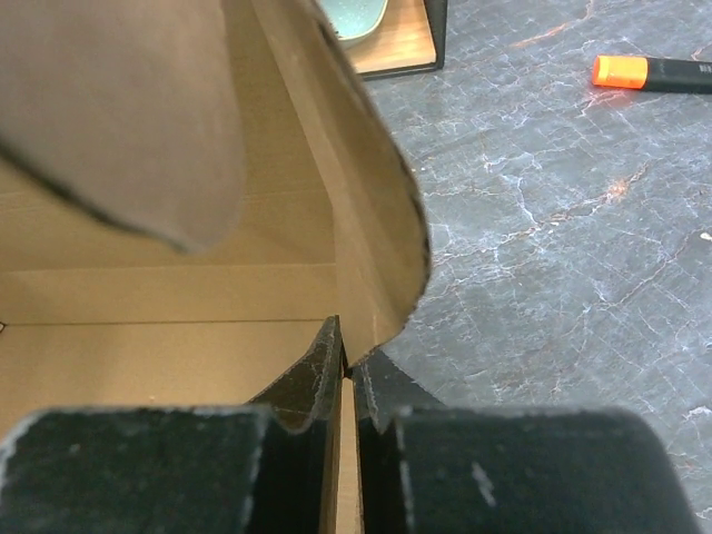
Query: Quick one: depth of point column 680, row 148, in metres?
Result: 0.293 m.
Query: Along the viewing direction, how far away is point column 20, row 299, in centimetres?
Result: That's 25.4 cm.
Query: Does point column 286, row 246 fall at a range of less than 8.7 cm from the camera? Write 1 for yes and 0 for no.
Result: 0
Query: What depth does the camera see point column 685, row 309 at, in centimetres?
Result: Its depth is about 23.7 cm.
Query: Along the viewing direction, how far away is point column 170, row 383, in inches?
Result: About 9.9 in from the camera.
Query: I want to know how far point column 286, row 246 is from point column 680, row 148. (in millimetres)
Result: approx 280 mm
